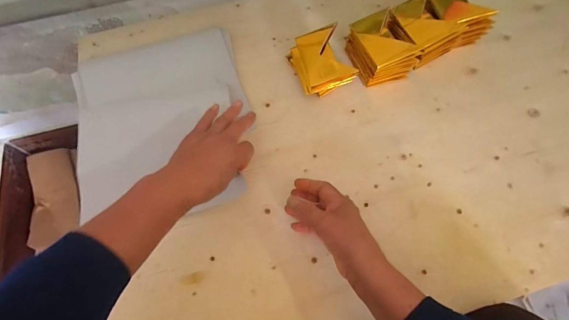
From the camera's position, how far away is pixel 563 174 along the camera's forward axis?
44.4 cm

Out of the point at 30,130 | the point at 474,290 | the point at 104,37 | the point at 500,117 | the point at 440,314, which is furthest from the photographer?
the point at 30,130

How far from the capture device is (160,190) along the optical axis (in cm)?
29.5

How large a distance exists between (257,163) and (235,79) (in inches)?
6.41

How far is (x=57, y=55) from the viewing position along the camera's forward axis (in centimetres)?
65.0

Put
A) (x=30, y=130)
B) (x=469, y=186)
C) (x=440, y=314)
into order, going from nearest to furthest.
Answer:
(x=440, y=314), (x=469, y=186), (x=30, y=130)

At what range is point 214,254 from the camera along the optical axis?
1.311ft

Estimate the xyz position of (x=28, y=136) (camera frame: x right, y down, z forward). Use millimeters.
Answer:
(-727, -66, 829)

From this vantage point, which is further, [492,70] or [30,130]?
[30,130]

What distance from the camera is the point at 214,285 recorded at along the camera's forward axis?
0.385m

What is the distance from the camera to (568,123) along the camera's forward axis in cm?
48.1

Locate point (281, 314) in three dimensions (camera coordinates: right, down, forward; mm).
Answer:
(-4, 193, 371)

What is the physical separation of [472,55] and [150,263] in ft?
2.071

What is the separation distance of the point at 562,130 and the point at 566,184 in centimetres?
9.6

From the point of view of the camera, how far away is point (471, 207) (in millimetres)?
419

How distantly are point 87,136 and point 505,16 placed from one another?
77.9 cm

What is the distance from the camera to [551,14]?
58.3 centimetres

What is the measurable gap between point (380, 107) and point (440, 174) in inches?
5.44

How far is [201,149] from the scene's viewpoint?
34.4 cm

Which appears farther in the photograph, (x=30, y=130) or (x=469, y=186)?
(x=30, y=130)

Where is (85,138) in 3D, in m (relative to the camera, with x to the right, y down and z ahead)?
(-0.310, -0.034, 0.457)

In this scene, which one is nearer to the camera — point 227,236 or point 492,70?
point 227,236

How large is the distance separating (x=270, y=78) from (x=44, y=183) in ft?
2.583
